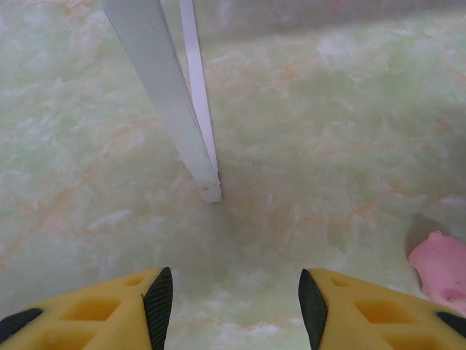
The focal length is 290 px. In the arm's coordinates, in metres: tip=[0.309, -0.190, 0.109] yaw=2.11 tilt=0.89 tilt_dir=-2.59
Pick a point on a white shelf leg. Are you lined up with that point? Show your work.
White shelf leg: at (175, 109)
Where the gripper would land, going straight down: (238, 275)
Error right in the picture: about -0.020 m
Error up in the picture: about 0.047 m
Picture right, in the arm's axes = (cos(yaw), sin(yaw)) = (cos(2.11), sin(2.11)) = (-0.513, 0.858)
Picture up, in the arm's axes = (-sin(yaw), cos(yaw)) = (-0.858, -0.513)
Move = error right * picture right + error up * picture up = -0.020 * (-0.513, 0.858) + 0.047 * (-0.858, -0.513) = (-0.030, -0.041) m
New position = tip + move = (0.309, -0.190) + (-0.030, -0.041) = (0.279, -0.231) m
Distance to move = sqrt((-0.030)^2 + (-0.041)^2) = 0.051 m
Lined up (within 0.02 m)? 0.051 >= 0.02, so no
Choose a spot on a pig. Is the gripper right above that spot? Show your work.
Pig: at (440, 266)
Where the gripper would land, going straight down: (238, 275)
Error right in the picture: about 0.112 m
Error up in the picture: about 0.005 m
Picture right, in the arm's axes = (cos(yaw), sin(yaw)) = (cos(2.11), sin(2.11)) = (-0.513, 0.858)
Picture up, in the arm's axes = (-sin(yaw), cos(yaw)) = (-0.858, -0.513)
Move = error right * picture right + error up * picture up = 0.112 * (-0.513, 0.858) + 0.005 * (-0.858, -0.513) = (-0.062, 0.094) m
New position = tip + move = (0.309, -0.190) + (-0.062, 0.094) = (0.247, -0.096) m
Distance to move = sqrt((-0.062)^2 + 0.094^2) = 0.113 m
Lined up (within 0.02 m)? 0.113 >= 0.02, so no
